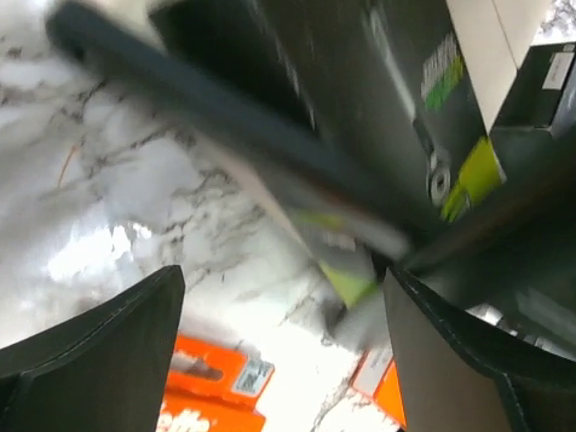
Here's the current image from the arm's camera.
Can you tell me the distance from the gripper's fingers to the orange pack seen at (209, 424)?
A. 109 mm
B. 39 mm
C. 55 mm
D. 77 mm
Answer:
A
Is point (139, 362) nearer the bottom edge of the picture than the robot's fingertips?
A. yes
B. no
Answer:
A
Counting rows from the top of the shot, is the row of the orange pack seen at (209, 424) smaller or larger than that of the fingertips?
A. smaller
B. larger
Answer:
B
